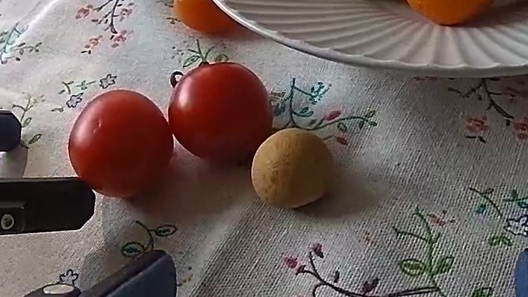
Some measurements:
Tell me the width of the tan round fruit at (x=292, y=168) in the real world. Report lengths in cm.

2.5 centimetres.

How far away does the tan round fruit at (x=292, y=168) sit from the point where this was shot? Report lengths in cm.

16.5 centimetres.

